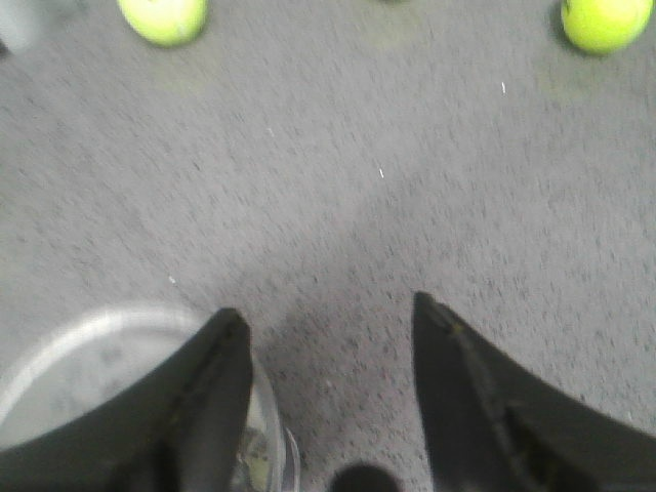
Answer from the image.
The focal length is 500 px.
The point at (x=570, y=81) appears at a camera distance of 42.5 centimetres.
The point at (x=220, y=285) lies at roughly 35.4 centimetres from the camera.
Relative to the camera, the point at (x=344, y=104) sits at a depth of 41.9 centimetres.
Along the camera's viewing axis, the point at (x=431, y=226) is 37.1 centimetres out.
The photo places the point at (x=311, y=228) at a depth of 37.2 centimetres.
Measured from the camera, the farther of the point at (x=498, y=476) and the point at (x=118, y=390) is the point at (x=118, y=390).
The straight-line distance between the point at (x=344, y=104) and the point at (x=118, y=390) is 27.0 centimetres.
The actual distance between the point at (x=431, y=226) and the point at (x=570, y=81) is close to 18.3 centimetres.
